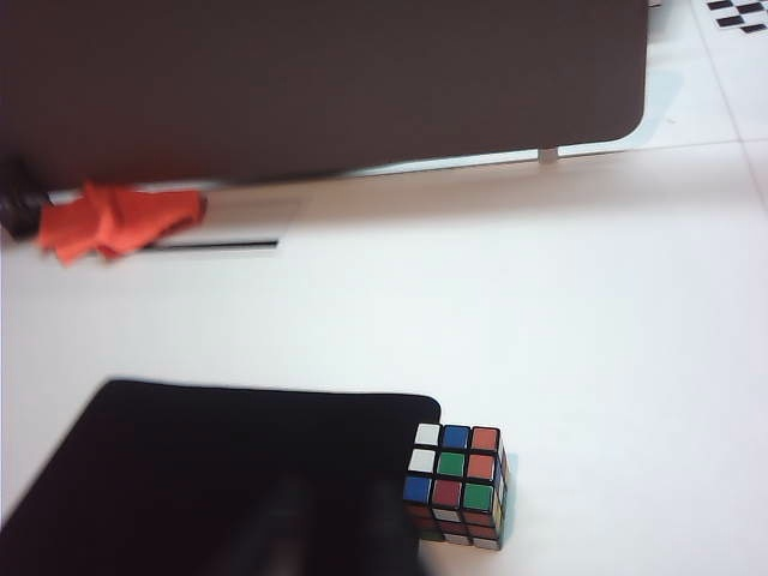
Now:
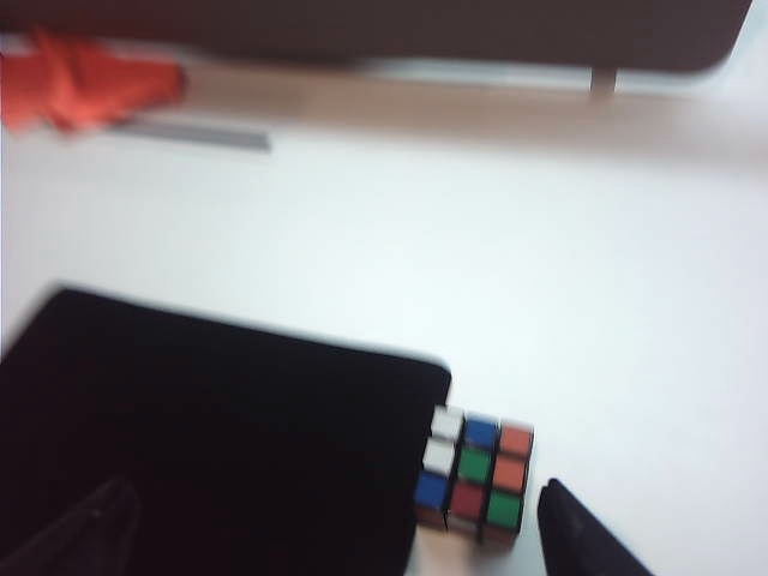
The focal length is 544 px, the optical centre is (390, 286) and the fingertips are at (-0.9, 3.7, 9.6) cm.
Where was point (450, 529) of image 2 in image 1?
[444, 532]
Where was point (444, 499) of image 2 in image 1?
[429, 495]
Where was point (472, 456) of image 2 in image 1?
[449, 458]
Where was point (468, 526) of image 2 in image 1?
[451, 515]
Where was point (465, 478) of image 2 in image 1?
[445, 476]
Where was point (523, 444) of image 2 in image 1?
[491, 440]
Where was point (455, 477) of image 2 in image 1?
[436, 475]
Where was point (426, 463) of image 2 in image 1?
[411, 469]
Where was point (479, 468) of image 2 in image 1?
[456, 466]
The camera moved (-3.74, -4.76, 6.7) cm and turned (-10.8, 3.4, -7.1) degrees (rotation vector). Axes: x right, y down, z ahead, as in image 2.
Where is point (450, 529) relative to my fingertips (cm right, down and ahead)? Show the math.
Match in image 1: (444, 532)
Lens distortion: small
Without the rotation = (444, 532) rotated by (10.8, -3.4, 7.1) degrees = (386, 419)
Parallax in y = 419 - 529 = -110 px
Pixels from centre = 419 - 286 = 133 px
Depth = (focal length * move down - pixels from centre * move ahead) / parallax = (544 * (-4.76) - 133 * 6.7) / (-110) = (-2589.44 - 891.1) / (-110) = -3480.54 / (-110) = 31.6 cm
Right of the camera = (x - centre x) * depth / focal length = (450 - 390) * 31.6 / 544 = 3.5 cm
Down from the camera = (y - centre y) * depth / focal length = (529 - 286) * 31.6 / 544 = 14.1 cm
Offset = (right, down, depth) - fingertips = (3.5, 14.1, 31.6) - (-0.9, 3.7, 9.6) = (4.4, 10.4, 22.0) cm
If I closed now, would that point be between the fingertips? no
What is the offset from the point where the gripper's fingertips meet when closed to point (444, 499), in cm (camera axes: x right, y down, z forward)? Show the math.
Match in image 1: (429, 495)
Lens distortion: small
Without the rotation = (429, 495) rotated by (10.8, -3.4, 7.1) degrees = (377, 385)
Parallax in y = 385 - 499 = -114 px
Pixels from centre = 385 - 286 = 99 px
Depth = (focal length * move down - pixels from centre * move ahead) / parallax = (544 * (-4.76) - 99 * 6.7) / (-114) = (-2589.44 - 663.3) / (-114) = -3252.74 / (-114) = 28.5 cm
Right of the camera = (x - centre x) * depth / focal length = (444 - 390) * 28.5 / 544 = 2.8 cm
Down from the camera = (y - centre y) * depth / focal length = (499 - 286) * 28.5 / 544 = 11.2 cm
Offset = (right, down, depth) - fingertips = (2.8, 11.2, 28.5) - (-0.9, 3.7, 9.6) = (3.7, 7.5, 18.9) cm
If I closed now, would that point be between the fingertips? no
